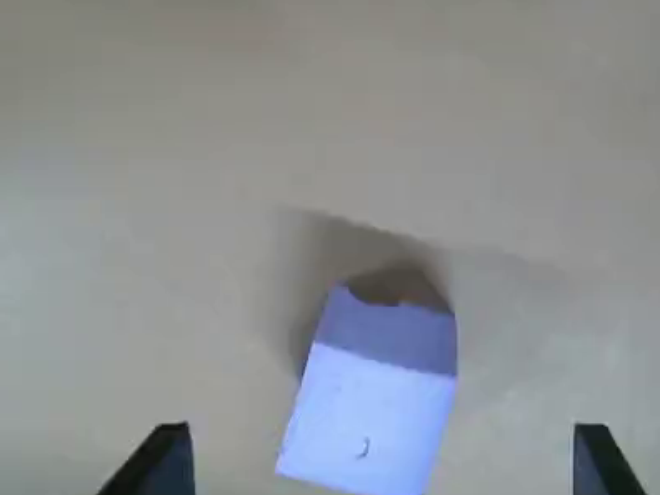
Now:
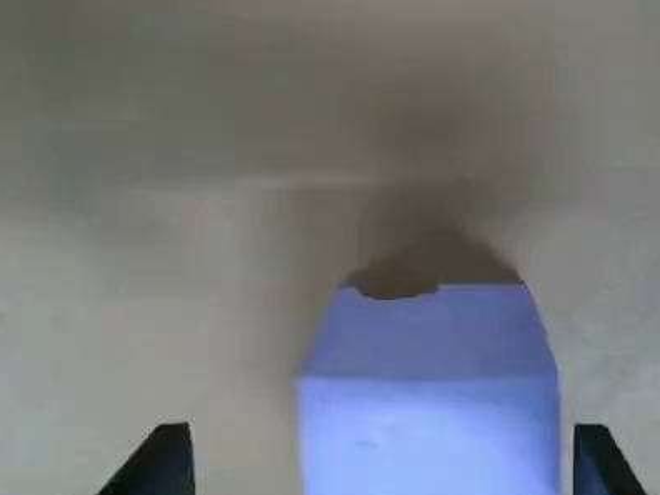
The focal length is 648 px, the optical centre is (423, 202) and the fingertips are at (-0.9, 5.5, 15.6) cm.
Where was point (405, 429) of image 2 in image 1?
[362, 392]
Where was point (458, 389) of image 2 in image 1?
[398, 370]
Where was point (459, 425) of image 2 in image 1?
[393, 391]
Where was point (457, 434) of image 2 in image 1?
[388, 402]
